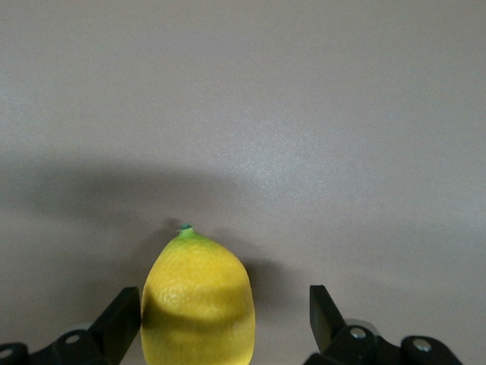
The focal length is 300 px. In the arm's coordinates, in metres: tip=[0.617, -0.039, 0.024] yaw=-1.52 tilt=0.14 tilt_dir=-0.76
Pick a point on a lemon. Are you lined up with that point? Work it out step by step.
Lemon: pixel (198, 309)
Where the gripper would land: (225, 290)
Gap right in the picture ≈ -0.013 m
Gap up in the picture ≈ 0.003 m
Picture right, in the arm's axes = (cos(yaw), sin(yaw)) = (cos(-1.52), sin(-1.52)) = (0.051, -0.999)
Picture up, in the arm's axes = (-sin(yaw), cos(yaw)) = (0.999, 0.051)
Move = gap right * picture right + gap up * picture up = -0.013 * (0.051, -0.999) + 0.003 * (0.999, 0.051) = (0.002, 0.013) m
Target = tip + move = (0.617, -0.039) + (0.002, 0.013) = (0.619, -0.026) m
Length of the move = sqrt(0.002^2 + 0.013^2) = 0.013 m
Lined up (within 0.02 m)? 0.013 < 0.02, so yes
